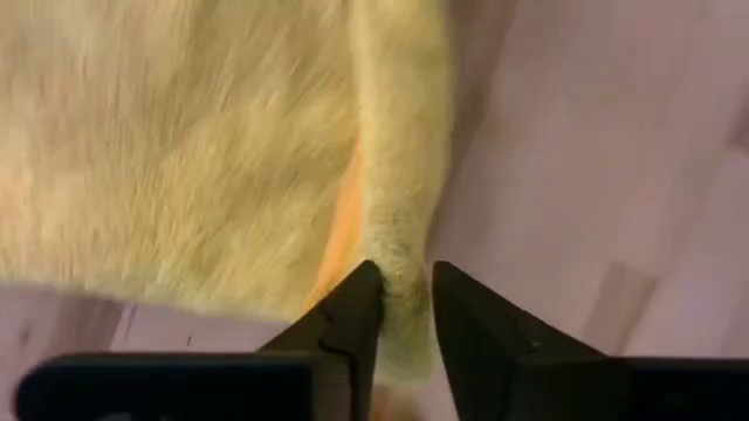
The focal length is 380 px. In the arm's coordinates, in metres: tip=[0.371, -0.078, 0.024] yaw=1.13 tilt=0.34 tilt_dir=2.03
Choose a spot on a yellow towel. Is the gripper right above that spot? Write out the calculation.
Yellow towel: pixel (189, 105)
Spot straight below the gripper: (412, 279)
Error right in the picture ≈ -0.065 m
Error up in the picture ≈ 0.052 m
Picture right, in the arm's axes = (cos(yaw), sin(yaw)) = (cos(1.13), sin(1.13)) = (0.427, 0.904)
Picture up, in the arm's axes = (-sin(yaw), cos(yaw)) = (-0.904, 0.427)
Move = error right × picture right + error up × picture up = -0.065 × (0.427, 0.904) + 0.052 × (-0.904, 0.427) = (-0.075, -0.037) m
New position = tip + move = (0.371, -0.078) + (-0.075, -0.037) = (0.296, -0.115) m
Distance to move = √((-0.075)² + (-0.037)²) = 0.084 m
Lined up (within 0.02 m)? 0.084 ≥ 0.02, so no
